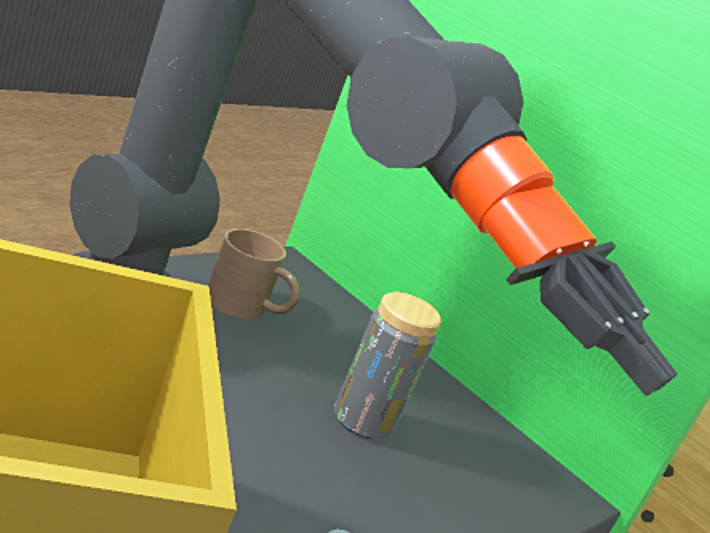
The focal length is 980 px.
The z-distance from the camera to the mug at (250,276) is 1.089 metres.
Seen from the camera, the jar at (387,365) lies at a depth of 0.947 metres.
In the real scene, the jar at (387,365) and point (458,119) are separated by 0.295 metres, point to point.
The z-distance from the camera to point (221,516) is 0.559 metres.
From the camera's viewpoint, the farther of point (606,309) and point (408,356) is point (408,356).
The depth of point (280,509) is 0.843 metres.
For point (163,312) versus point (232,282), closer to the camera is point (163,312).
